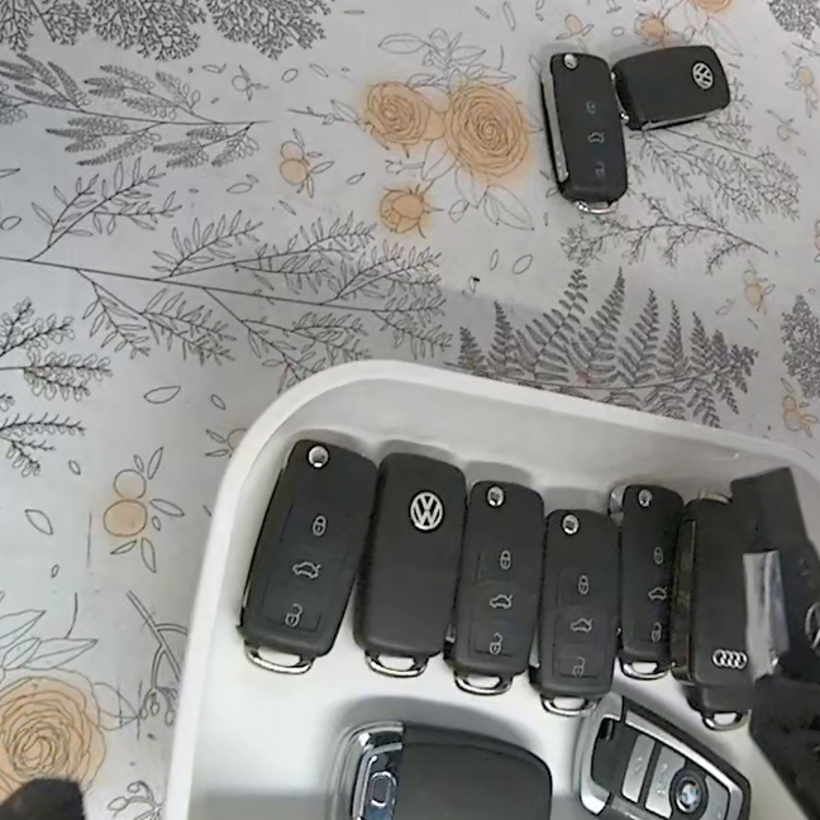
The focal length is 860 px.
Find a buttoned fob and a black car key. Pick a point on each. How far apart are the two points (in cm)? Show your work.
Buttoned fob: at (583, 549), depth ≈ 32.6 cm
Black car key: at (313, 533), depth ≈ 28.1 cm
Offset across the image ≈ 9.6 cm
Depth offset = 32.6 - 28.1 = 4.5 cm
Distance = sqrt(offset across the image^2 + depth offset^2) = sqrt(9.6^2 + 4.5^2) = 10.6 cm
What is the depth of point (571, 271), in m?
0.377
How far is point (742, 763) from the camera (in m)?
0.351
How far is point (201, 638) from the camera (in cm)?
21.6
